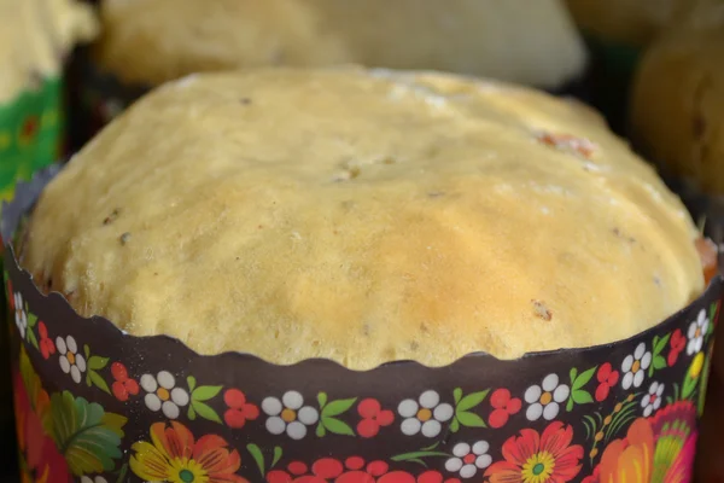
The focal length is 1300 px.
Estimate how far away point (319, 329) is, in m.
0.217
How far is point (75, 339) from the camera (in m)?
0.220
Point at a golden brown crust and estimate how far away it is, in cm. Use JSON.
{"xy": [366, 219], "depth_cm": 23.2}
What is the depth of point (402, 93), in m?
0.286
